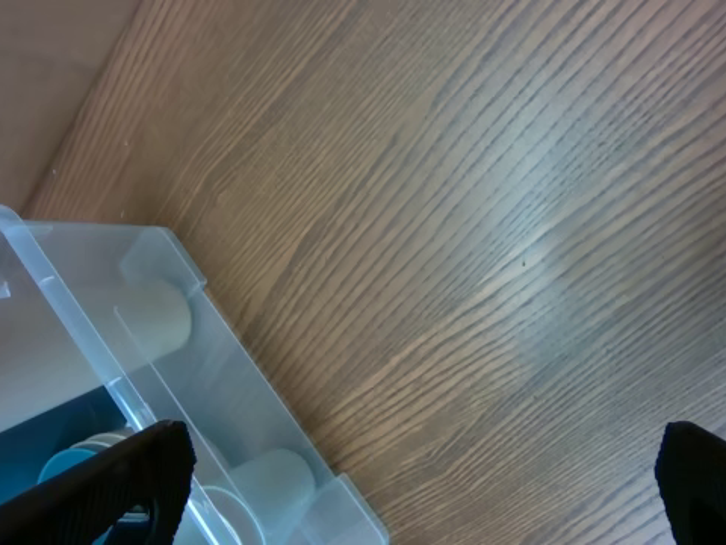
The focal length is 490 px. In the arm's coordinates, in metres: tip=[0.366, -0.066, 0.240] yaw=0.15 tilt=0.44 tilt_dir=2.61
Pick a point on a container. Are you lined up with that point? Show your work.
Container: at (77, 311)
Going straight down, the gripper lands at: (548, 268)
Gap right in the image ~ -0.274 m
Gap up in the image ~ -0.024 m
Image right, in the arm's axes = (cos(yaw), sin(yaw)) = (cos(0.15), sin(0.15)) = (0.989, 0.149)
Image up, in the arm's axes = (-sin(yaw), cos(yaw)) = (-0.149, 0.989)
Move = gap right * image right + gap up * image up = -0.274 * (0.989, 0.149) + (-0.024) * (-0.149, 0.989) = (-0.267, -0.065) m
Target = tip + move = (0.366, -0.066) + (-0.267, -0.065) = (0.099, -0.131) m
Distance to move = sqrt((-0.267)**2 + (-0.065)**2) = 0.275 m
Lined up (within 0.02 m)? 0.275 >= 0.02, so no
